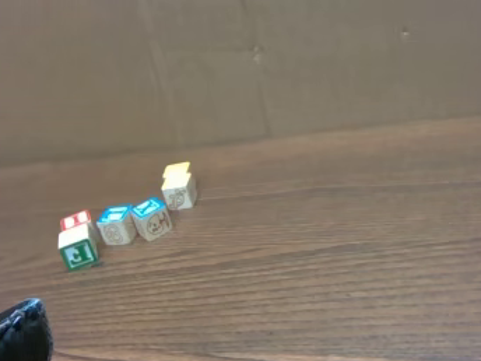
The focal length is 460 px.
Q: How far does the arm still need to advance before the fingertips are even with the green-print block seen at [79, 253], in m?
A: 0.298 meters from the fingertips.
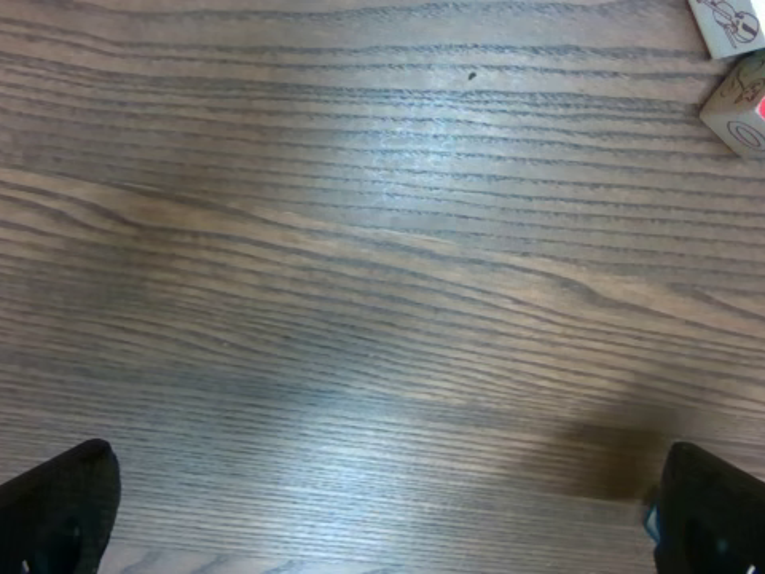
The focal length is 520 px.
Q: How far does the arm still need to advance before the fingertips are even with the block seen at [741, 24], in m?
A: 0.141 meters from the fingertips.
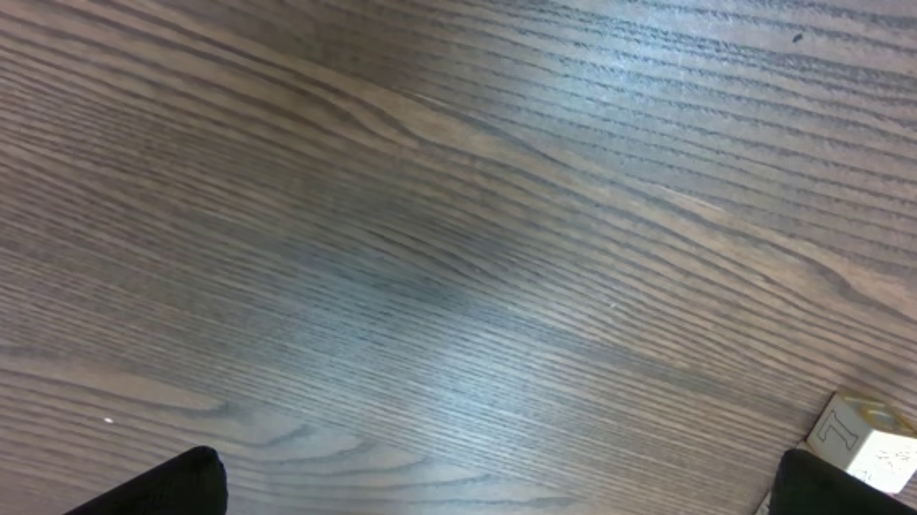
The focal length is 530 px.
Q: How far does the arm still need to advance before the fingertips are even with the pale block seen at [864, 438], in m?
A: 0.107 meters from the fingertips.
